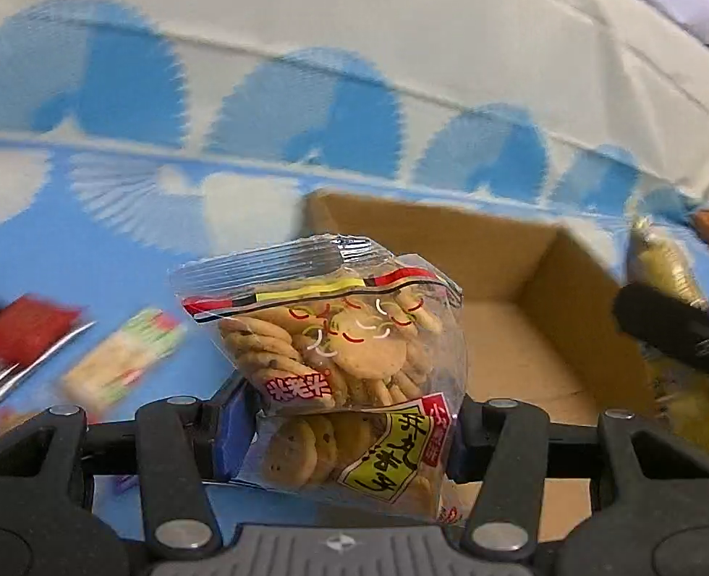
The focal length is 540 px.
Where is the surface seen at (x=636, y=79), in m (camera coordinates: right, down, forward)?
(0.536, -0.384, 0.858)

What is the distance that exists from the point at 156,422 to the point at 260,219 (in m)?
0.511

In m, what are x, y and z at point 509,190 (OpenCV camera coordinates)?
(0.255, -0.157, 0.844)

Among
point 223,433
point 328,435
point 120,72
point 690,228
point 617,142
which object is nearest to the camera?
point 223,433

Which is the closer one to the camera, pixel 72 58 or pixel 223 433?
pixel 223 433

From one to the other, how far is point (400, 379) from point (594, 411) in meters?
0.411

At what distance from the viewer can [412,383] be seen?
4.74 inches

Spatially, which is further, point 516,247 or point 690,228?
point 690,228

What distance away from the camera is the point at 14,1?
0.409 meters

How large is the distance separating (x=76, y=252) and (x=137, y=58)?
222 mm

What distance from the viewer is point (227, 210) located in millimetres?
573

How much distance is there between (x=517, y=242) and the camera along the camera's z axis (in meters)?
0.506

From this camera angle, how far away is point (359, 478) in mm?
123

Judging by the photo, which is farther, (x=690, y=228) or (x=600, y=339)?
(x=690, y=228)

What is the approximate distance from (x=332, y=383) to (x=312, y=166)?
0.579 metres

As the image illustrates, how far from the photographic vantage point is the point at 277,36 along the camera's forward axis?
0.566 metres

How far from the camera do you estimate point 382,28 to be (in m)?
0.619

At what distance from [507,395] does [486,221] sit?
0.516ft

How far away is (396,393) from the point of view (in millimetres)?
119

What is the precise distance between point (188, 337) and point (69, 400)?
12.6cm

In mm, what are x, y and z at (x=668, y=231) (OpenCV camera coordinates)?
(704, -114, 1050)

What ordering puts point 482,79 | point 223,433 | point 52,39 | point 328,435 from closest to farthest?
point 223,433
point 328,435
point 52,39
point 482,79

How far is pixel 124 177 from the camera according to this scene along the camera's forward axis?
1.776 ft
